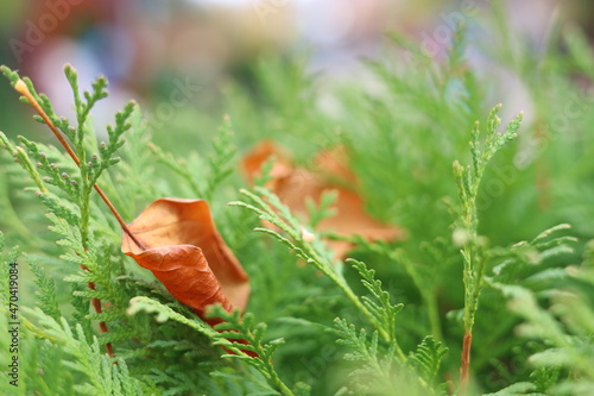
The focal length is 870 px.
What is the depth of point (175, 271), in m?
0.276
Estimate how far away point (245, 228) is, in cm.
33.8
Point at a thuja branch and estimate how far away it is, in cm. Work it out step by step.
Pixel: (472, 224)
Edges: (460, 393), (498, 105)
Apparent size = √((498 − 460)² + (393 − 105)²) = 290 px
Real size ≈ 9.0 cm
Distance = focal length × real size ÷ apparent size = 870 × 9.0 ÷ 290 = 27.0 cm
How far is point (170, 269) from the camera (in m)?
0.276
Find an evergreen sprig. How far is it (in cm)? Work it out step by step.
Pixel: (309, 250)
Edges: (245, 189), (404, 358)
Apparent size = √((404 − 245)² + (358 − 189)²) = 232 px
Real size ≈ 7.9 cm
Distance = focal length × real size ÷ apparent size = 870 × 7.9 ÷ 232 = 29.6 cm
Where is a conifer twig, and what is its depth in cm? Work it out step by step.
Pixel: (109, 205)
Edges: (19, 79), (112, 357)
Apparent size = √((112 − 19)² + (357 − 79)²) = 293 px
Real size ≈ 8.7 cm
Distance = focal length × real size ÷ apparent size = 870 × 8.7 ÷ 293 = 25.8 cm
